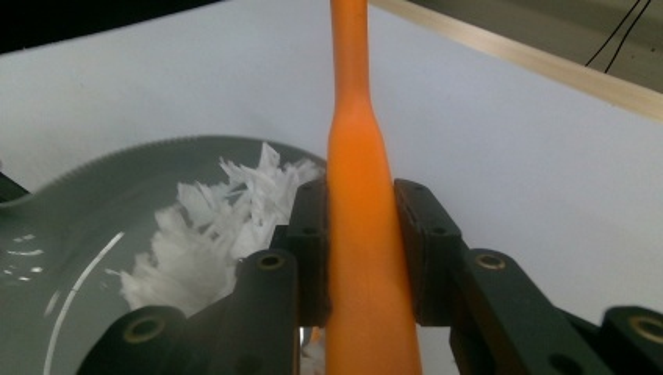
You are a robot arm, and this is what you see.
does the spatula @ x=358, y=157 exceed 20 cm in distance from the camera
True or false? False
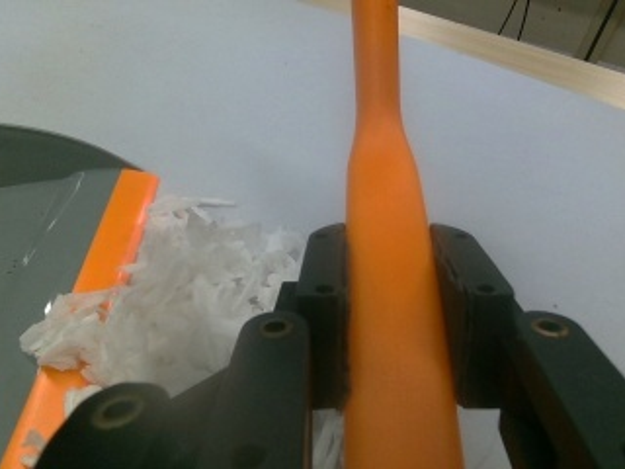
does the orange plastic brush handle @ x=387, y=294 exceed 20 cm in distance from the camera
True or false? False
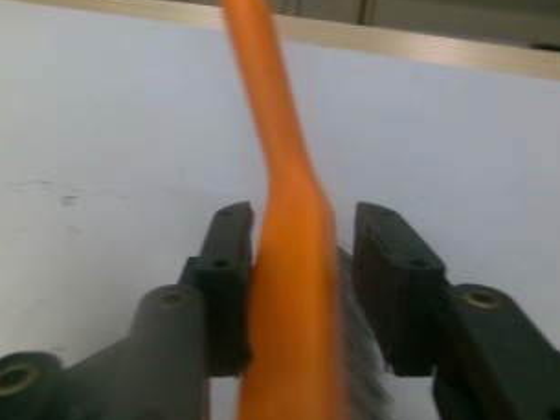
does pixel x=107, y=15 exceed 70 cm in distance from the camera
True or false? False
